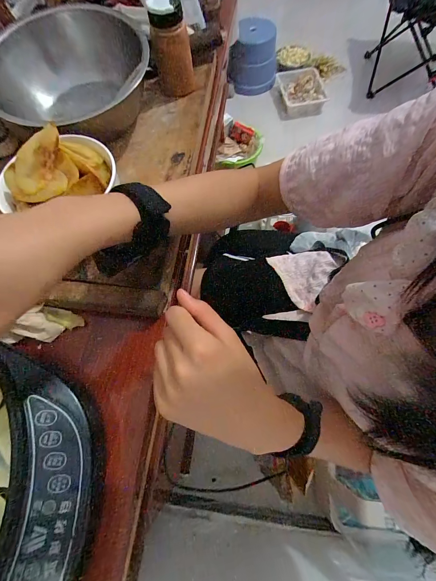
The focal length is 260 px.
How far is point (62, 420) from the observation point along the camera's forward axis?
247 mm

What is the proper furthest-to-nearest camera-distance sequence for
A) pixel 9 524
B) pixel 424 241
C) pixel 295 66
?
1. pixel 295 66
2. pixel 9 524
3. pixel 424 241

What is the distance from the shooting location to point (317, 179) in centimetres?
25.9

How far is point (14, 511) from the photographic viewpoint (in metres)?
0.217

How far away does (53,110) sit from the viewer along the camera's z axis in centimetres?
40.9

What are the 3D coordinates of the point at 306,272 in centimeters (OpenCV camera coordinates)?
(17.5, -3.6, 52.1)

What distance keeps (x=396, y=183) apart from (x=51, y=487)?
1.282 ft

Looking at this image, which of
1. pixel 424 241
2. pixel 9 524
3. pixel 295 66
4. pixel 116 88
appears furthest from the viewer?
pixel 295 66

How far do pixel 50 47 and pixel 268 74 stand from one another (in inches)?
62.28

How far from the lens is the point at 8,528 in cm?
21.3

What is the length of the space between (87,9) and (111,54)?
0.162ft

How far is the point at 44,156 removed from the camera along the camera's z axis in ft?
0.858

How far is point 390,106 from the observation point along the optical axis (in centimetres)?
143.1

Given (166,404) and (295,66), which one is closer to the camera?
(166,404)

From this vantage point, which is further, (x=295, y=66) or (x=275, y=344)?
(x=295, y=66)

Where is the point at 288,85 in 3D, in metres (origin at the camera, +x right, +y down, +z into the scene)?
(0.402, -1.163, 1.493)

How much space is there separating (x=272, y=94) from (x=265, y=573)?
2.047 m

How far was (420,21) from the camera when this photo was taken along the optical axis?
1.395 m

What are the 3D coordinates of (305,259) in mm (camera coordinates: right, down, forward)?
(176, -63, 532)

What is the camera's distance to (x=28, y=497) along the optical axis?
0.216 metres

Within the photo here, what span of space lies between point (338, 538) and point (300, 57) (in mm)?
2184

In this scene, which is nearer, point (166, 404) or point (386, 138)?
point (166, 404)

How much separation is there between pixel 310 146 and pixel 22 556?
432mm
